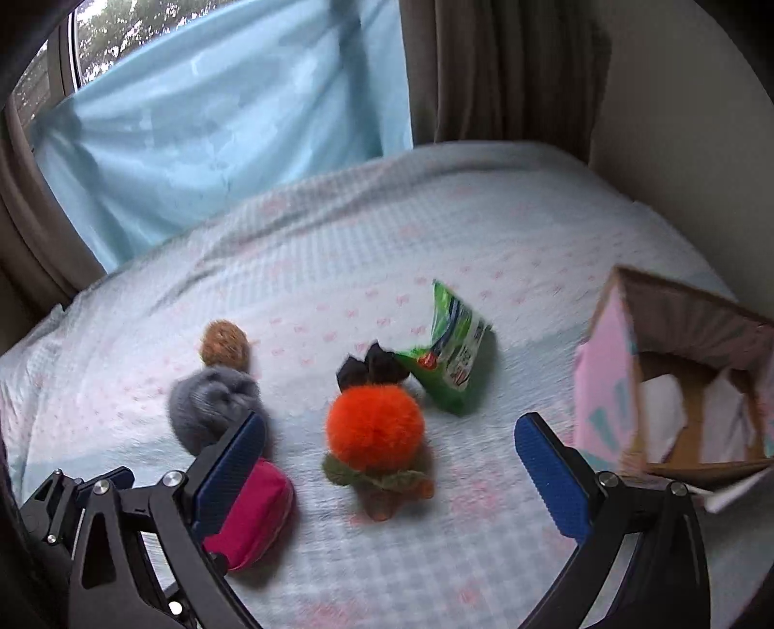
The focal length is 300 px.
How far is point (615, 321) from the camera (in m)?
0.18
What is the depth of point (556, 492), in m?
0.07
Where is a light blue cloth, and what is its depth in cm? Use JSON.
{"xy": [261, 95], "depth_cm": 56.0}
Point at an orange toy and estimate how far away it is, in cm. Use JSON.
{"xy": [375, 426], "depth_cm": 19.1}
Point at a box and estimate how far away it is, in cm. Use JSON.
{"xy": [641, 341], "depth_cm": 21.8}
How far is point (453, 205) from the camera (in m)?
0.45
